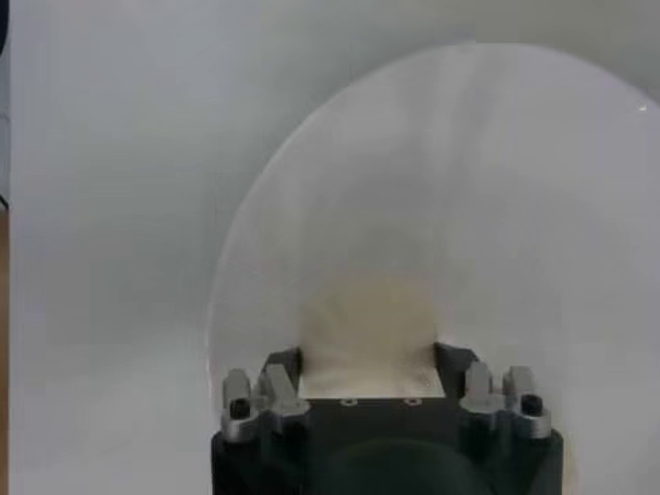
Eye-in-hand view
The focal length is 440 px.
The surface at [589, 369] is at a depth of 26.1 centimeters.
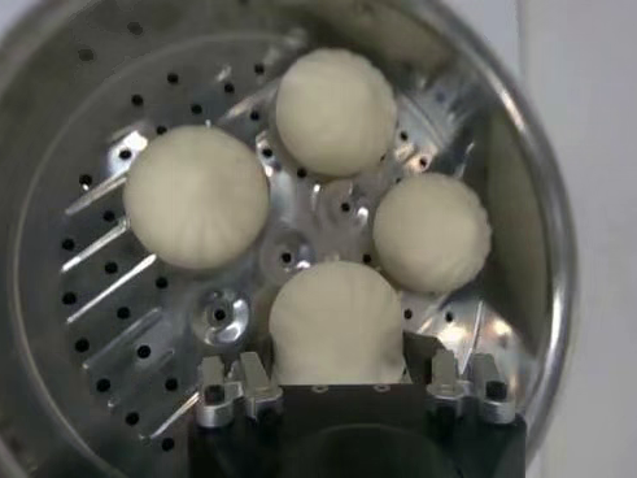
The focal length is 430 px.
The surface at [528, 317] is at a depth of 24.7 centimeters.
